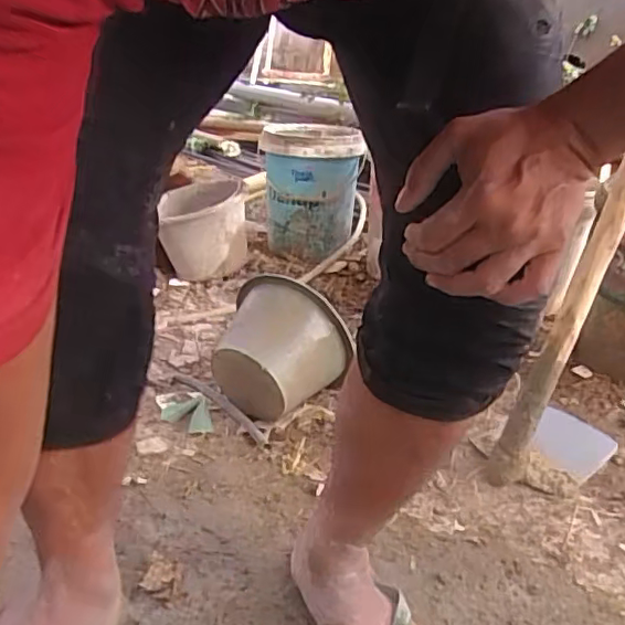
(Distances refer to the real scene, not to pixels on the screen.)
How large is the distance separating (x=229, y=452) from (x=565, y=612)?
536mm

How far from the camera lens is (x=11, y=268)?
0.25 meters

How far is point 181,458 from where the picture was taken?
39.96 inches

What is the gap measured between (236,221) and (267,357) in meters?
0.68

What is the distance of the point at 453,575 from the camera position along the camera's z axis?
805 mm

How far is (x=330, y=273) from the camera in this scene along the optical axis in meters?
1.74

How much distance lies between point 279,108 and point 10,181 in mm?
2571

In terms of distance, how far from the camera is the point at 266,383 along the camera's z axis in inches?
40.87

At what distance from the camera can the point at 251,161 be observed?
264.3cm

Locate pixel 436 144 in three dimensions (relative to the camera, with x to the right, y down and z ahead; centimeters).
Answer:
(8.7, -11.8, 43.8)

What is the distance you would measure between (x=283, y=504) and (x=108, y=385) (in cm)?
50.1

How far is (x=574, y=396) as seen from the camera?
1.20 meters

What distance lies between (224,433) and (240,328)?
185 mm

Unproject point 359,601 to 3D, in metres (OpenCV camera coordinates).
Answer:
(0.050, 0.307, 0.667)

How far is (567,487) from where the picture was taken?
0.96 meters

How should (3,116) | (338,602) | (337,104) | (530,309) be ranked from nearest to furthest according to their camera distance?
(3,116), (530,309), (338,602), (337,104)

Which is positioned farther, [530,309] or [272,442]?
[272,442]

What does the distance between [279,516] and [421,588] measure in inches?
8.60

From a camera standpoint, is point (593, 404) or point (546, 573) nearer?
point (546, 573)

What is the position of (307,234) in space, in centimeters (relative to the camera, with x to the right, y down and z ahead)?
(-1.4, -22.6, 182.2)

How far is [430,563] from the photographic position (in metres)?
0.82

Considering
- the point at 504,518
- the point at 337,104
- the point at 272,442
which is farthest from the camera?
the point at 337,104

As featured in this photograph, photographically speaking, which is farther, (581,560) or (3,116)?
(581,560)
